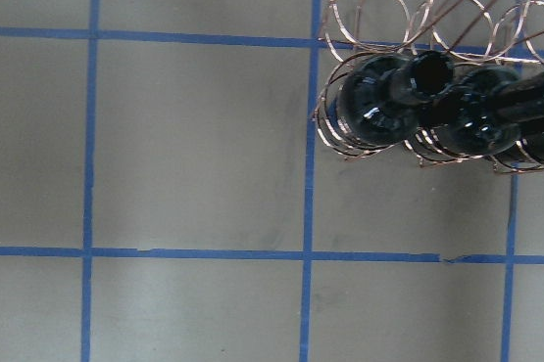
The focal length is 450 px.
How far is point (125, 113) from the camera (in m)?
0.498
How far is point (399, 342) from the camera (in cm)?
52.7
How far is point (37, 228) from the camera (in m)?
0.498
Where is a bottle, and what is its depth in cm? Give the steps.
Position in the image: (381, 97)
Endpoints: (356, 68), (417, 113)
Size in pixels = sqrt((417 - 356)**2 + (113 - 68)**2) = 76 px
Actual size ~ 5.8 cm
Distance = focal length * actual size / size in pixels = 450 * 5.8 / 76 = 34.3 cm
